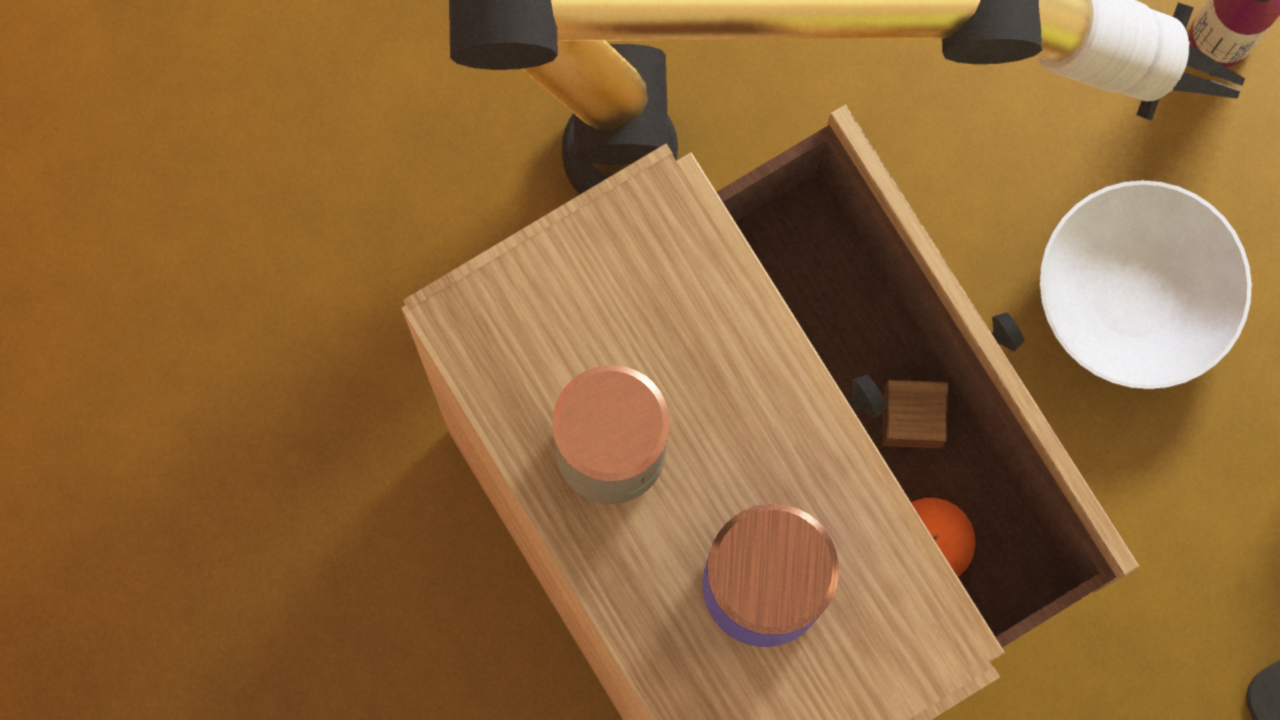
distance point (98, 574) to the can seen at (770, 575): 0.83 m
camera-to-bowl seen at (1145, 284) distance: 2.44 m
the can seen at (770, 575)/the block seen at (915, 414) farther from lens: the block
point (961, 363) z distance from camera: 2.06 m
point (492, 487) z distance from camera: 2.18 m
lens-to-point (934, 438) distance: 2.10 m
spatial distance the block seen at (915, 414) to the bowl seen at (1145, 284): 0.42 m
Euclidean distance point (961, 363) to point (934, 438): 0.06 m
